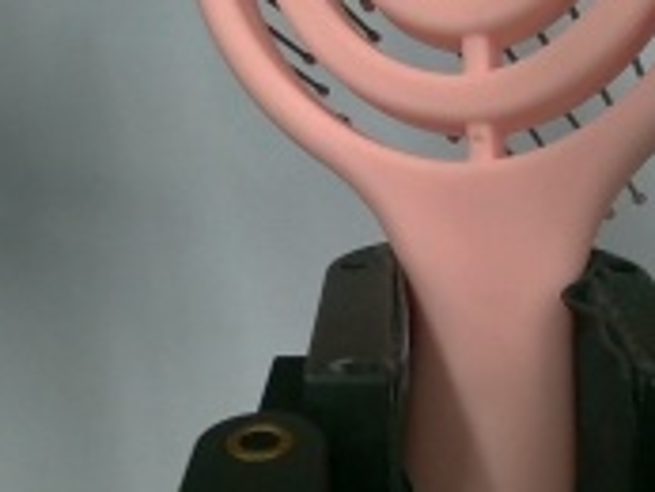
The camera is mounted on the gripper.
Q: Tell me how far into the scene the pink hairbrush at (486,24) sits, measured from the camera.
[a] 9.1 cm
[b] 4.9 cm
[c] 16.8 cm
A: a
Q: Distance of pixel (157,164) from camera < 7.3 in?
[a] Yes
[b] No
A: b
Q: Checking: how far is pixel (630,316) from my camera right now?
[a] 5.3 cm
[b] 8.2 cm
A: b
